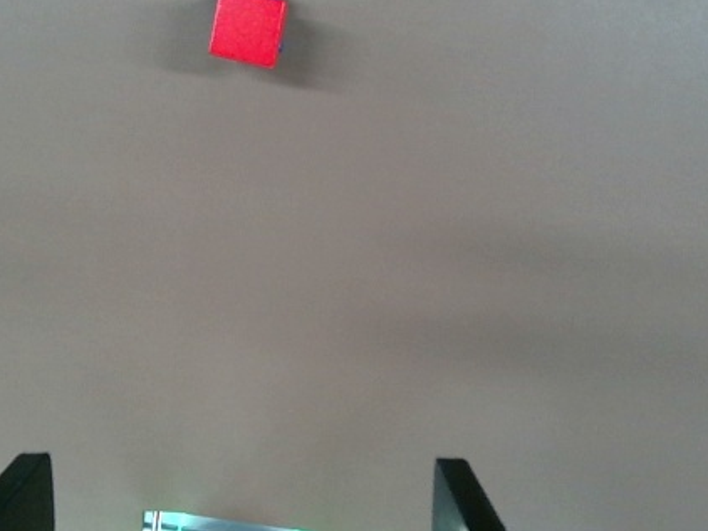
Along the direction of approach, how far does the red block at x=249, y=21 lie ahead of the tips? 34.3 cm
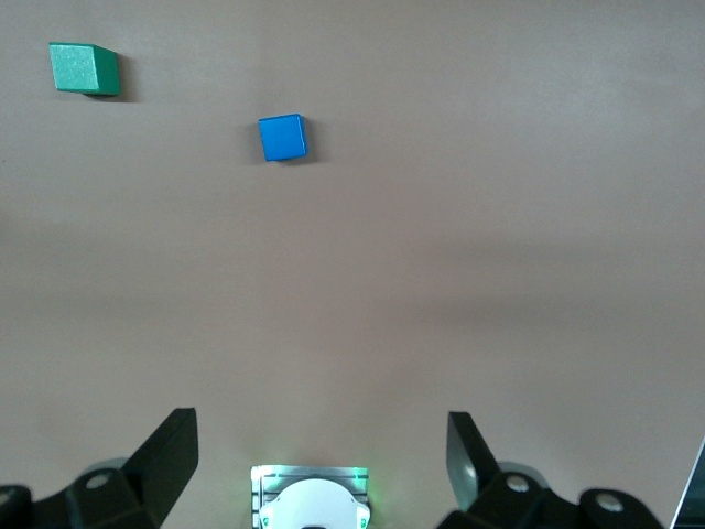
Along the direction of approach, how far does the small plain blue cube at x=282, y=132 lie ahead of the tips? 36.7 cm
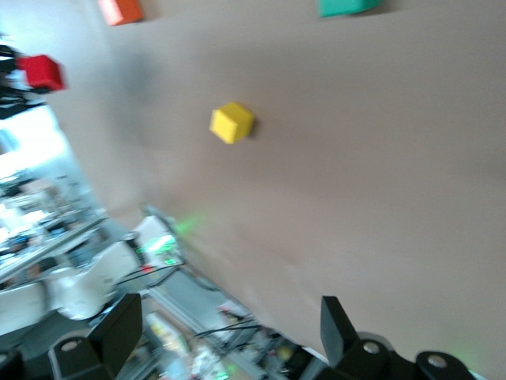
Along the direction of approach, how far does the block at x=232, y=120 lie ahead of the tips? 38.9 cm
